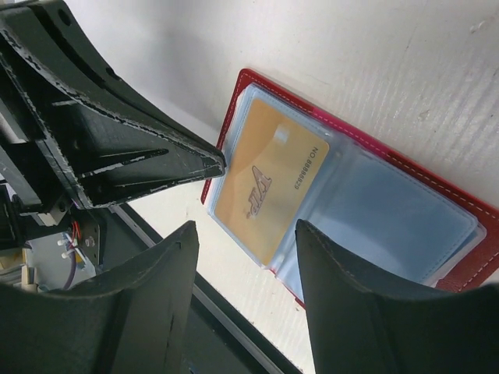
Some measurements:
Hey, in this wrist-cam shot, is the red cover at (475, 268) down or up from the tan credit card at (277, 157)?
down
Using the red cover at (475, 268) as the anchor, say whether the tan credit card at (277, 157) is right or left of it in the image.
left
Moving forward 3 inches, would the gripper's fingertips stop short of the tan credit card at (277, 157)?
no
